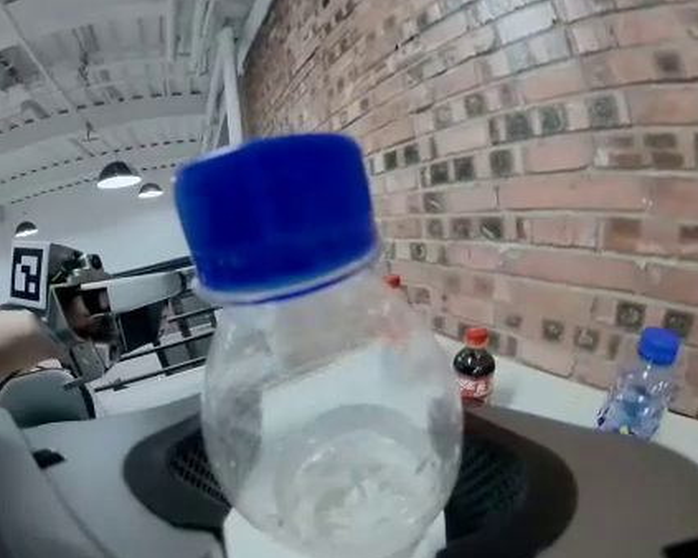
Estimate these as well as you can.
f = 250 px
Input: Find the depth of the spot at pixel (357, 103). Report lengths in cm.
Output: ~64.4 centimetres
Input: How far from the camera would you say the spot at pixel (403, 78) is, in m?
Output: ~0.492 metres
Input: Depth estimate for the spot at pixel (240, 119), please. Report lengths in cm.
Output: ~135.4 centimetres
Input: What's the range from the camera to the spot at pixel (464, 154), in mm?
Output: ~442 millimetres
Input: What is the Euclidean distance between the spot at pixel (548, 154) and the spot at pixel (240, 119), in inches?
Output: ~66.0 inches
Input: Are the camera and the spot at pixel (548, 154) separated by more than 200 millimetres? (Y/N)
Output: Y
